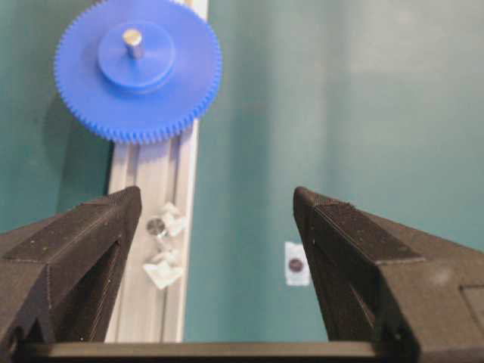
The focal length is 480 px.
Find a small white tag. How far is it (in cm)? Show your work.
Position in the image: (298, 276)
Edges: (297, 243), (297, 285)
Apparent span = 285 - 243 = 42 px
True span ≈ 3.1 cm
Depth = focal length · true span / apparent span = 480 · 3.1 / 42 = 35.4 cm
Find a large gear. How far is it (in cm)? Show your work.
Position in the image: (141, 100)
Edges: (54, 72), (221, 72)
Apparent span = 221 - 54 = 167 px
True span ≈ 11.8 cm
Depth = focal length · true span / apparent span = 480 · 11.8 / 167 = 33.9 cm
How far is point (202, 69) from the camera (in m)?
0.342
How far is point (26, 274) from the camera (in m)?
0.093
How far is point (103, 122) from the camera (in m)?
0.330
